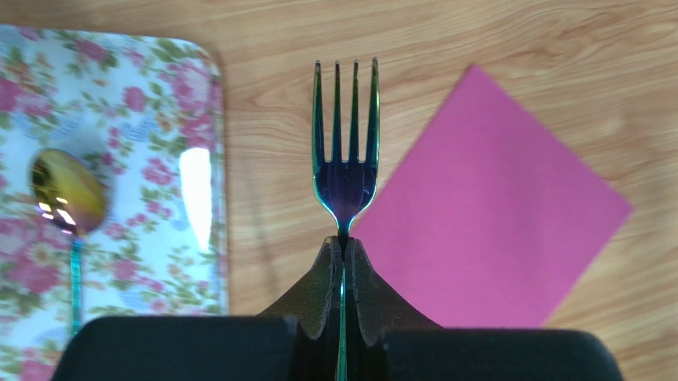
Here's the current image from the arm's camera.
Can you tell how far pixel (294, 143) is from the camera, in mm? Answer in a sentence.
In this image, the depth of pixel (294, 143) is roughly 274 millimetres.
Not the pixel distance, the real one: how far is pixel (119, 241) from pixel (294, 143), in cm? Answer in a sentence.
The 3D distance between pixel (119, 241) and pixel (294, 143) comes to 14.2 centimetres.
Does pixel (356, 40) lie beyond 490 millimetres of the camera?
No
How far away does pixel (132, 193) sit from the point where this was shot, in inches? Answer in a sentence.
The distance between the lens and pixel (132, 193) is 10.3 inches.
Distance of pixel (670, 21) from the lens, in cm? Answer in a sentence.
The distance from the camera to pixel (670, 21) is 29.3 centimetres.
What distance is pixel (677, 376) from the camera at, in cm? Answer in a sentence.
Seen from the camera, pixel (677, 376) lies at a depth of 37.6 centimetres.
